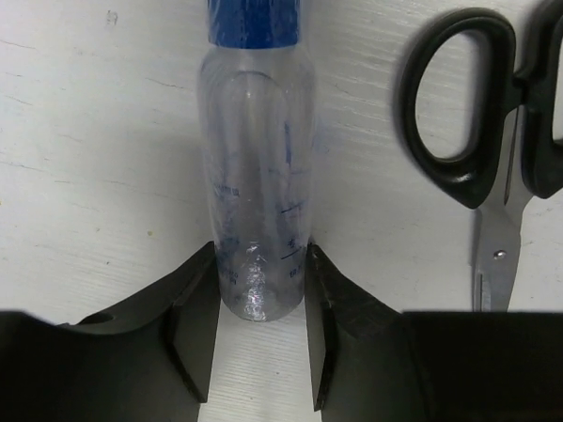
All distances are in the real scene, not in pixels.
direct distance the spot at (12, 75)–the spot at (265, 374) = 17.9cm
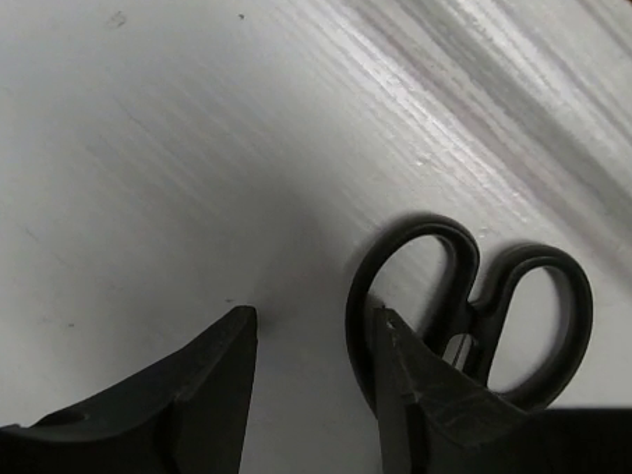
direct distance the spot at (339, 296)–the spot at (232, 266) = 3.0cm
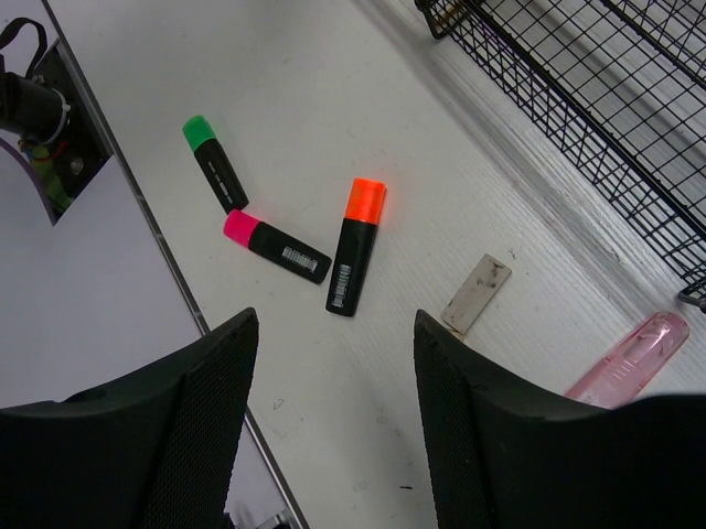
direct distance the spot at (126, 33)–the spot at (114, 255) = 25.7cm
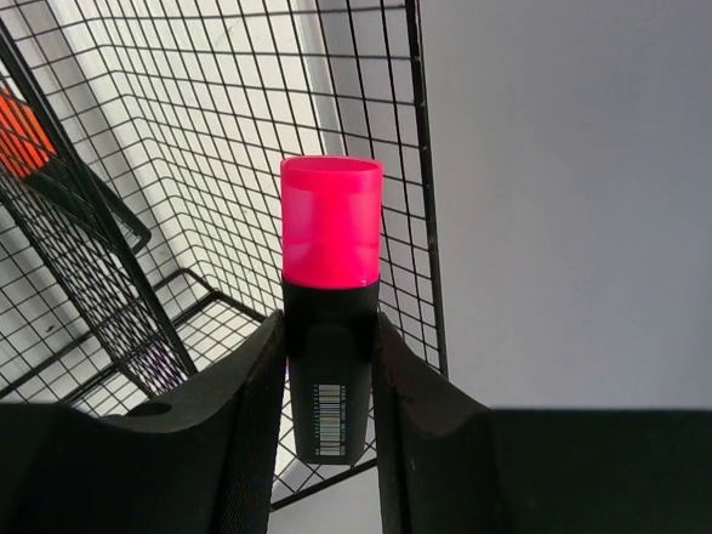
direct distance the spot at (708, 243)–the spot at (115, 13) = 37.3cm
